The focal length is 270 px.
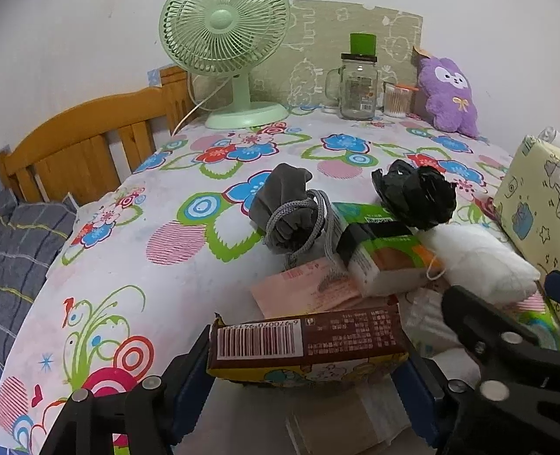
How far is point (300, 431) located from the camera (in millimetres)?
89

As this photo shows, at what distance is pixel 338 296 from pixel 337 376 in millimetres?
61

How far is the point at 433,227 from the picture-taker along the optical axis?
17.0 cm

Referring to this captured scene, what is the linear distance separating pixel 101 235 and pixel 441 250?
0.304 metres

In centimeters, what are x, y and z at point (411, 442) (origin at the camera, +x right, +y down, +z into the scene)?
(6.0, 9.9, 8.4)

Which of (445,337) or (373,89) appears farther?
(373,89)

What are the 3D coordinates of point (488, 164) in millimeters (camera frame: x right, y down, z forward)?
(342, -118, 342)

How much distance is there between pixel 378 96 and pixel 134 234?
1.971 ft

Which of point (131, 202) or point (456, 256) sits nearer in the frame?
point (456, 256)

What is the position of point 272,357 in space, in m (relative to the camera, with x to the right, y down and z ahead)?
(-0.003, 0.043, 0.083)

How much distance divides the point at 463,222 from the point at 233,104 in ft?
1.669

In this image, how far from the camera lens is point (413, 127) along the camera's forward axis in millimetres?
476

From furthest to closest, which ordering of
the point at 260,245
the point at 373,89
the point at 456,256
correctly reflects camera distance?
the point at 373,89 → the point at 260,245 → the point at 456,256

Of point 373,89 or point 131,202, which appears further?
point 373,89

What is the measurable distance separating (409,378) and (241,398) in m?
0.084

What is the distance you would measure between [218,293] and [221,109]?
0.496 meters

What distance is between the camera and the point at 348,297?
148 mm

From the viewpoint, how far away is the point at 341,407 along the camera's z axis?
0.094 meters

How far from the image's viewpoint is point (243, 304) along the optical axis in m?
0.162

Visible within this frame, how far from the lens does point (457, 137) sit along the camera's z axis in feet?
1.495

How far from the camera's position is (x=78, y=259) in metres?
0.209

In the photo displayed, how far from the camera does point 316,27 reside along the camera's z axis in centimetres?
49.9

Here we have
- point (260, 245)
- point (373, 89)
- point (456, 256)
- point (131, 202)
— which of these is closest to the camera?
point (456, 256)
